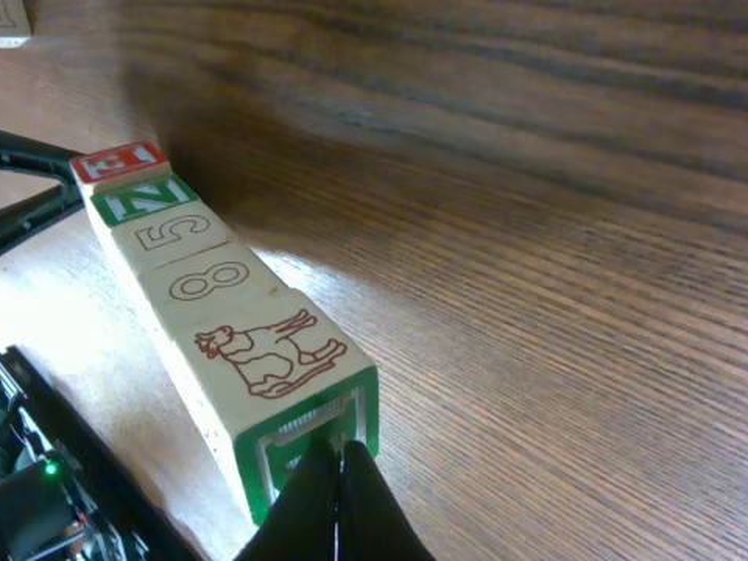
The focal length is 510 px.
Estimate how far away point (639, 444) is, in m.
0.11
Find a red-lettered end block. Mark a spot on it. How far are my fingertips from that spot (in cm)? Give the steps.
Where the fingertips would meet: at (332, 464), depth ≈ 9.5 cm
Red-lettered end block: at (111, 169), depth ≈ 17.4 cm
Forward = object depth - fingertip depth = 17.4 - 9.5 = 7.9 cm
Right of the fingertips ≈ -7.7 cm
Down from the fingertips ≈ -7.3 cm
Total distance = √(forward² + right² + down²) = √(7.9² + (-7.7)² + (-7.3)²) = 13.2 cm
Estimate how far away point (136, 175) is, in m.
0.17
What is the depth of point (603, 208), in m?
0.10
